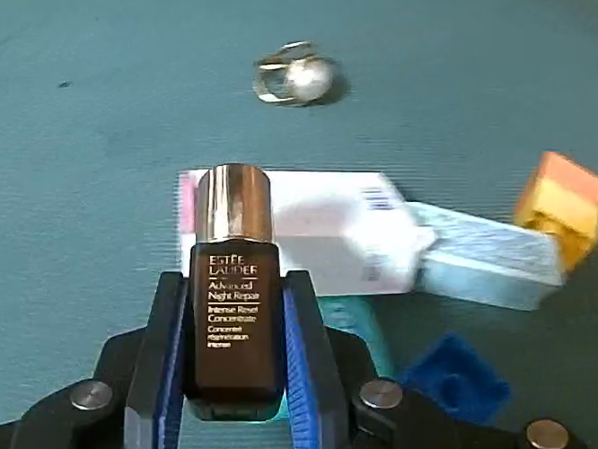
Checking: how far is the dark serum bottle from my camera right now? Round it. 0.11 m
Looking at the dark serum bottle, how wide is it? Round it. 0.02 m
